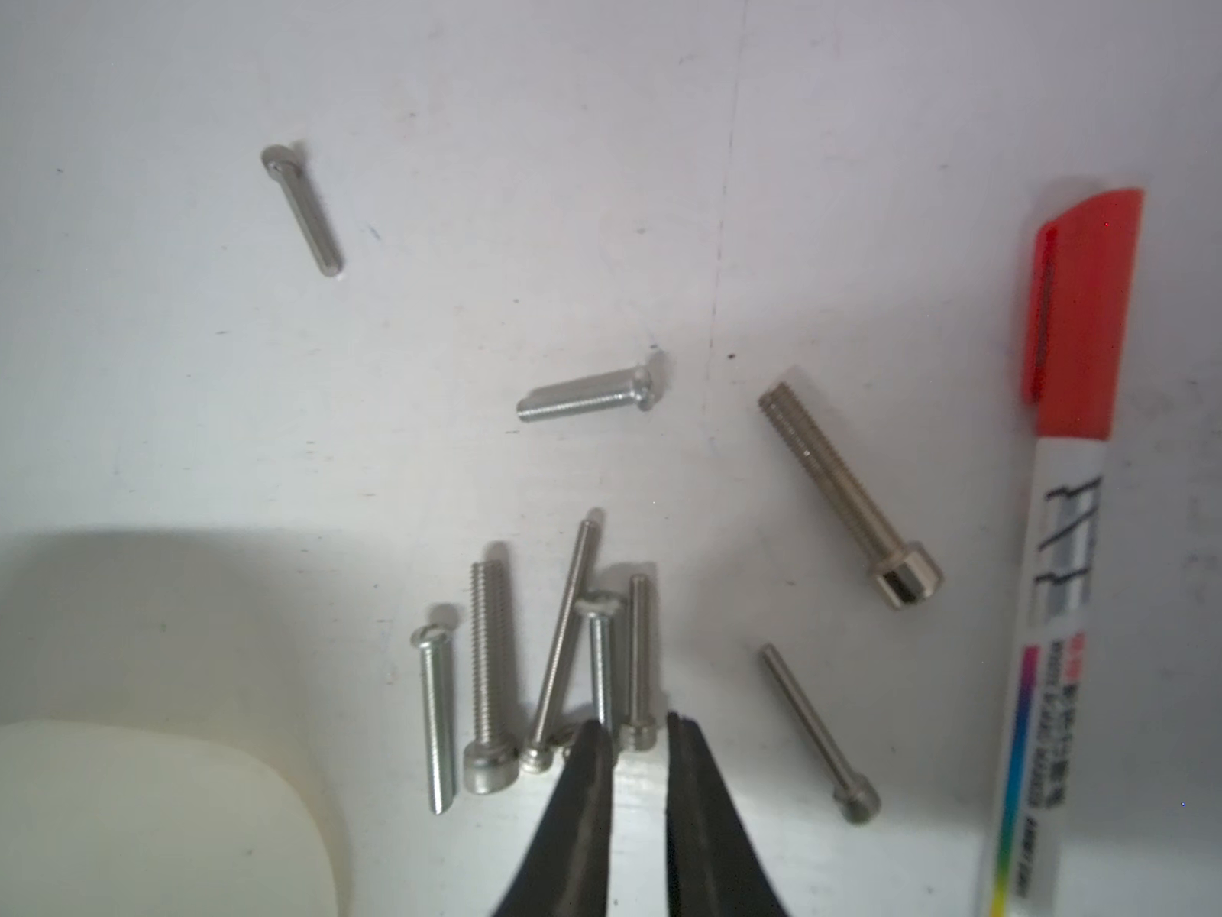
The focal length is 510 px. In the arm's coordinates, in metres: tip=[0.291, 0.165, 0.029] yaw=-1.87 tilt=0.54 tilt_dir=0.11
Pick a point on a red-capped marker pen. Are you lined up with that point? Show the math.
Red-capped marker pen: pixel (1064, 515)
Going straight down, the gripper lands at: (649, 700)
Gap right in the picture ≈ 0.077 m
Gap up in the picture ≈ 0.041 m
Picture right, in the arm's axes = (cos(yaw), sin(yaw)) = (cos(-1.87), sin(-1.87)) = (-0.295, -0.956)
Picture up, in the arm's axes = (-sin(yaw), cos(yaw)) = (0.956, -0.295)
Move = gap right · picture right + gap up · picture up = 0.077 · (-0.295, -0.956) + 0.041 · (0.956, -0.295) = (0.016, -0.086) m
Target = tip + move = (0.291, 0.165) + (0.016, -0.086) = (0.307, 0.079) m
Length of the move = √(0.016² + (-0.086)²) = 0.087 m
Lined up (within 0.02 m)? 0.087 ≥ 0.02, so no
